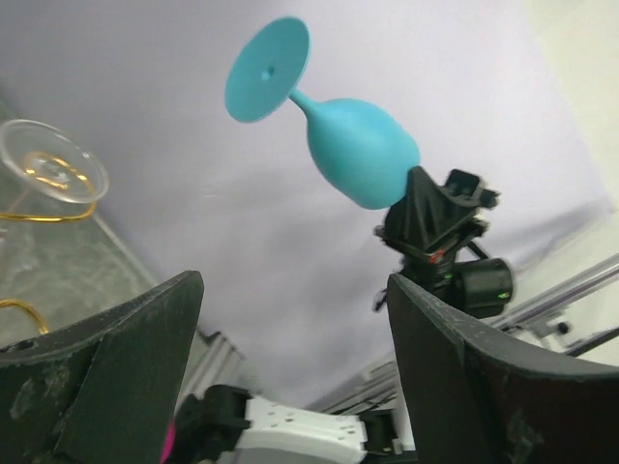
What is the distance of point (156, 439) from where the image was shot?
11.2 cm

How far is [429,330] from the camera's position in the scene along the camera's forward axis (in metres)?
0.102

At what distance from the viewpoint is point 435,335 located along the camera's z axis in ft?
0.322

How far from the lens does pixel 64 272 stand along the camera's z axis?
620 mm

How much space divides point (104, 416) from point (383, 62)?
725 mm

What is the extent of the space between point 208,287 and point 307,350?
0.868ft

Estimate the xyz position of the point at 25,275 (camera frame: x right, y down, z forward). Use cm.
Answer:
(-42.3, 6.1, 56.0)

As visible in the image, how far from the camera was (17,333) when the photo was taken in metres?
0.503

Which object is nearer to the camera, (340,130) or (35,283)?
(340,130)

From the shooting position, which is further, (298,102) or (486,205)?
(486,205)

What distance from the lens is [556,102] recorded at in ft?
2.343

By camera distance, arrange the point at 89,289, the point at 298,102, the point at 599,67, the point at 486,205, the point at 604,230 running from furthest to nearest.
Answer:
1. the point at 604,230
2. the point at 599,67
3. the point at 89,289
4. the point at 486,205
5. the point at 298,102

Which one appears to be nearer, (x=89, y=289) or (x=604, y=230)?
(x=89, y=289)

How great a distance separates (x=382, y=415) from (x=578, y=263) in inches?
22.05

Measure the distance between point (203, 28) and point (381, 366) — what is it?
2.570 ft

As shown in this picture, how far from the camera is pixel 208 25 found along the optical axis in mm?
680

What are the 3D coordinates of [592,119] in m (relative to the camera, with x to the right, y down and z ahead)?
(0.557, -0.226, 0.734)

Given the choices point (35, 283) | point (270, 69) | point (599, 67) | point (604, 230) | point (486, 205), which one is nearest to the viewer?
point (270, 69)

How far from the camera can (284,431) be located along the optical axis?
54.7 cm

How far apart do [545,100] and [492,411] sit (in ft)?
2.682

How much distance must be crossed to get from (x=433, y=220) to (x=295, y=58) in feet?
0.701

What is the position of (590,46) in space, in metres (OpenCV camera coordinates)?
(0.526, -0.350, 0.699)

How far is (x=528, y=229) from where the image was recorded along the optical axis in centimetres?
79.1
